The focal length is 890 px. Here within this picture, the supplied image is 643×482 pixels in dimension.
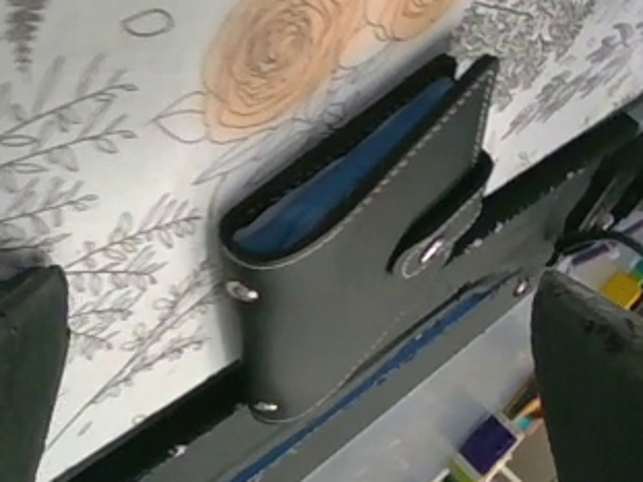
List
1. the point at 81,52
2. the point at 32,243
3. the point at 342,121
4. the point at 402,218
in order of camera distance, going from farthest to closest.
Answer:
the point at 402,218
the point at 342,121
the point at 32,243
the point at 81,52

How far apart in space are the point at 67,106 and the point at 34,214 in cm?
2.0

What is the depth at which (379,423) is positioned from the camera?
0.456 meters

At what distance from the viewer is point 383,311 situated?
0.255 meters

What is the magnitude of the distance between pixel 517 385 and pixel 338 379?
1.955 feet

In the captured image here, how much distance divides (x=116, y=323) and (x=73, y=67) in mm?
74

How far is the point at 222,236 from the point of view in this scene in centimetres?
18.1

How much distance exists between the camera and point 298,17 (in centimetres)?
15.1

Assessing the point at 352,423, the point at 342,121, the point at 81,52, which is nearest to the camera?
the point at 81,52

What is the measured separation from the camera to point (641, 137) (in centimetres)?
43.0

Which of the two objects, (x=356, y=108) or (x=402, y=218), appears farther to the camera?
(x=402, y=218)

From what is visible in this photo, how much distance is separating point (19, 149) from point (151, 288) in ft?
0.205

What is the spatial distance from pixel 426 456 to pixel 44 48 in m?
0.616

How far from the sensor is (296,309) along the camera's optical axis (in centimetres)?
20.3

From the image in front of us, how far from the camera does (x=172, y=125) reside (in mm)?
146

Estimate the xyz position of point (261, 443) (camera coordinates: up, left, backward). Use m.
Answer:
(-0.071, 0.022, -0.319)

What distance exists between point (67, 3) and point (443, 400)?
1.578ft

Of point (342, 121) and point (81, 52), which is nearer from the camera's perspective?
point (81, 52)

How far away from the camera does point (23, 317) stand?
122 mm

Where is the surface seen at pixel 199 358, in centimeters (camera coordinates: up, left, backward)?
(-2.9, 3.1, -22.7)

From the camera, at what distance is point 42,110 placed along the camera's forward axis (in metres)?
0.121

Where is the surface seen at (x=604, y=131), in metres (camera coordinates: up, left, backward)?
(0.050, -0.127, -0.402)
